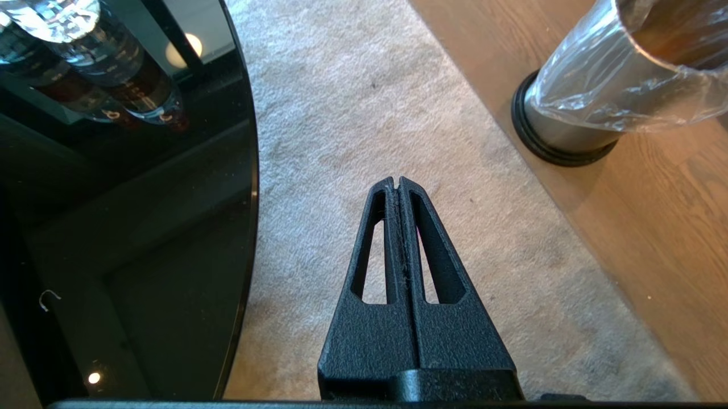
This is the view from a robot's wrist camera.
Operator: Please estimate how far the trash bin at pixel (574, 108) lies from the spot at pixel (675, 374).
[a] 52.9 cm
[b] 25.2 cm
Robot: a
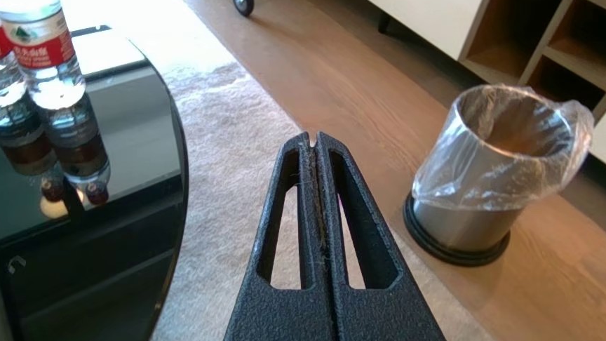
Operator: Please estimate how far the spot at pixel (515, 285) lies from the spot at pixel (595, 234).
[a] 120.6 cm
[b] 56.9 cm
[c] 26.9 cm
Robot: c
